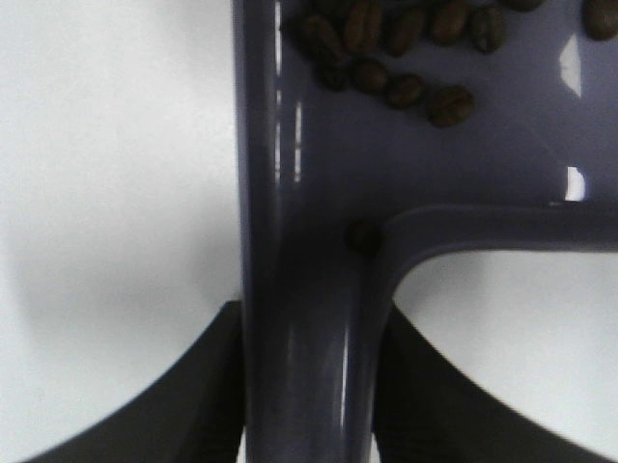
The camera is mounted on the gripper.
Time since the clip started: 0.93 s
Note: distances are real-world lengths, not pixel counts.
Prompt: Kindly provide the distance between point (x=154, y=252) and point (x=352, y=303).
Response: 5.0 cm.

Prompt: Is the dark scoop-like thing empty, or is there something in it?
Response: It isn't empty; it has a number of small brown bean-like pieces in it.

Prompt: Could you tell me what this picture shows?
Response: It shows a close-up of a dark, glossy scoop or dustpan holding small brown pieces that look like coffee beans, above a pale surface, with dark blurry shapes on either side near the bottom that are probably the gripper.

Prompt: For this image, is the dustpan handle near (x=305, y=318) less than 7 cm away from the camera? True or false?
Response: False.

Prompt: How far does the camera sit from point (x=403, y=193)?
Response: 11.4 cm.

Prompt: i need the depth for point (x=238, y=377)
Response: 10.5 cm.

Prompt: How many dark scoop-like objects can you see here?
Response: Just one.

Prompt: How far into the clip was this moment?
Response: 0.93 s

